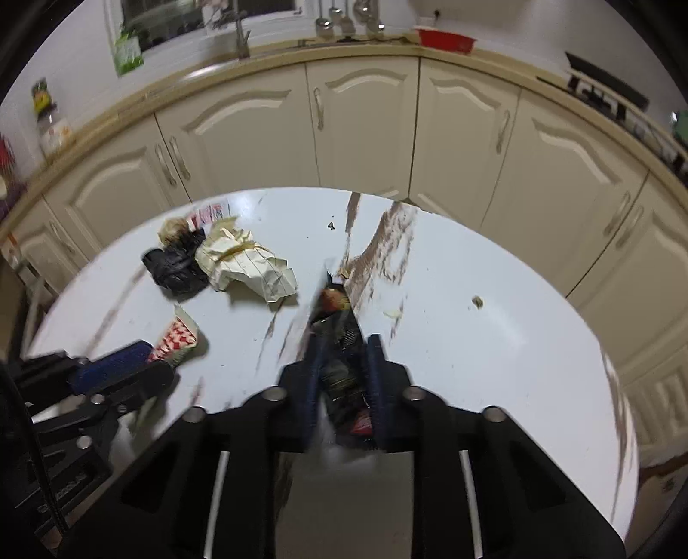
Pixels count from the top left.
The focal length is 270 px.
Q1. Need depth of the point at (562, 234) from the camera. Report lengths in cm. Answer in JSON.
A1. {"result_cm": 57.8}

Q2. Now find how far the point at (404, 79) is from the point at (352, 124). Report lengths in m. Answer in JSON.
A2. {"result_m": 0.275}

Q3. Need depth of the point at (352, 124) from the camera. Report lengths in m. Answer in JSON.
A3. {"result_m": 0.794}

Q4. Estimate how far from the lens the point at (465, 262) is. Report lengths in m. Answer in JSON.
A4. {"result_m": 0.162}

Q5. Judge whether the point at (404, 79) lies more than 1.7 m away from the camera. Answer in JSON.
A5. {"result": false}

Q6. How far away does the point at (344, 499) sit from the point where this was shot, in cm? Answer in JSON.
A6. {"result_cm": 8.9}

